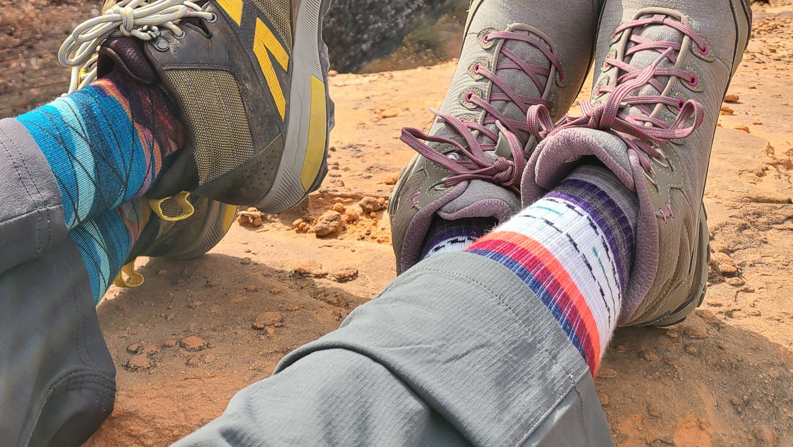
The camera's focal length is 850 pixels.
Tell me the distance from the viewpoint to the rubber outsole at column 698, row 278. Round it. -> 52 centimeters
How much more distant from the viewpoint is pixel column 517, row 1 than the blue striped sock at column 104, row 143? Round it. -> 18 centimeters
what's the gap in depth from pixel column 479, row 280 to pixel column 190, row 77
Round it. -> 19 centimeters
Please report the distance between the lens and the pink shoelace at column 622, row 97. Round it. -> 50 centimeters
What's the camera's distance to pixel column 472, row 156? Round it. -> 55 centimeters
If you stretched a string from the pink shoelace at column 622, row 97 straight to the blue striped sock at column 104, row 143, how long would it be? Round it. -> 30 centimeters
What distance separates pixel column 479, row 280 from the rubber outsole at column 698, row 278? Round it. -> 23 centimeters
